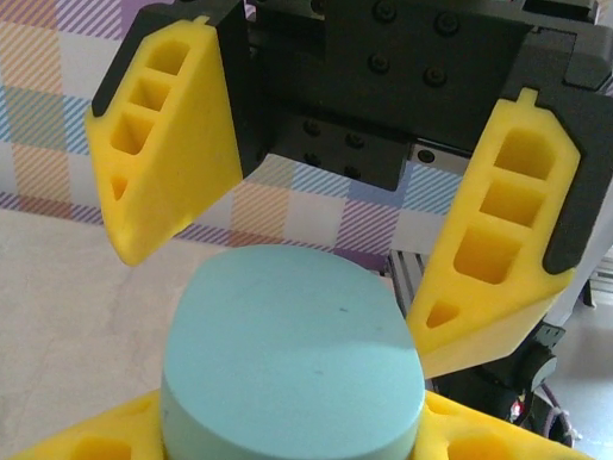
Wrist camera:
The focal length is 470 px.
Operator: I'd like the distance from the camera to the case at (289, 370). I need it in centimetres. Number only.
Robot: 6.3
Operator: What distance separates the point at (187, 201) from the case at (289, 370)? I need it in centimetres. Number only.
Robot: 8.4
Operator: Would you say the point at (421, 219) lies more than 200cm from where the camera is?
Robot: no
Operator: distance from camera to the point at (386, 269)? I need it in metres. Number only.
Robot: 0.770
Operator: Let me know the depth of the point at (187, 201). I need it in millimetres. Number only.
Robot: 135
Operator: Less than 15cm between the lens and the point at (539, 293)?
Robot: yes
